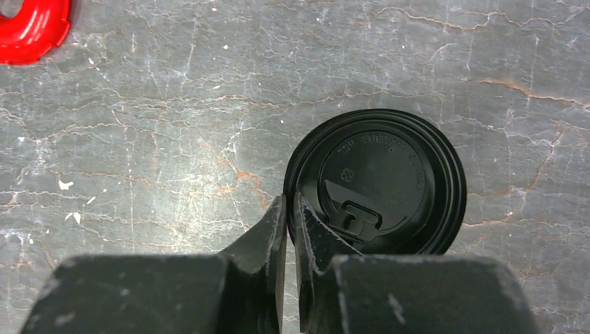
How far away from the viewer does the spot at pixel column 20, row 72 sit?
Roughly 8.5 inches.
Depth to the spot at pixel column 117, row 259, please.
Roughly 1.3 inches.
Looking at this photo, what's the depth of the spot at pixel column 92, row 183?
Roughly 8.6 inches.
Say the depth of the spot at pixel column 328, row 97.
Roughly 7.9 inches.
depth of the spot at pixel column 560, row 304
Roughly 7.9 inches.
